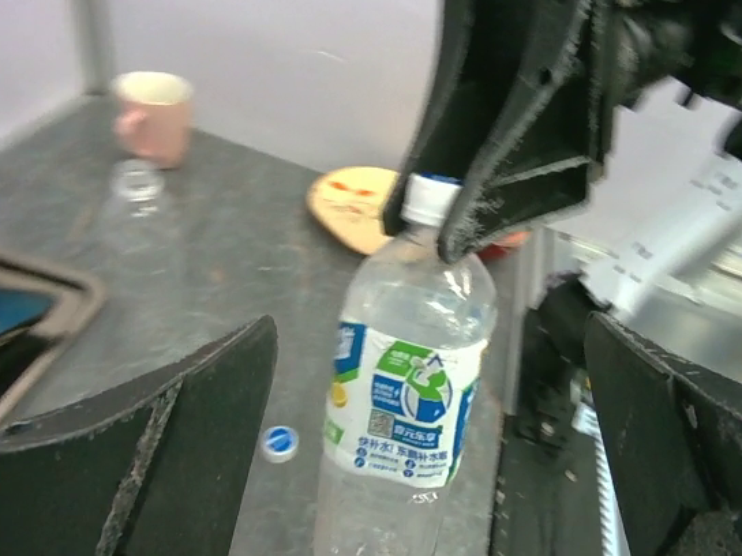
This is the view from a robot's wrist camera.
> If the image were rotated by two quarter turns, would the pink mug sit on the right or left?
right
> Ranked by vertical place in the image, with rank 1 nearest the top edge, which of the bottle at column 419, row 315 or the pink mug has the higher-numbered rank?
the bottle
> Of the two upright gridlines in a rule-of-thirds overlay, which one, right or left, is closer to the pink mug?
left
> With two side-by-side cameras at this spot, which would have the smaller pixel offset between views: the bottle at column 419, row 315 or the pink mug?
the pink mug
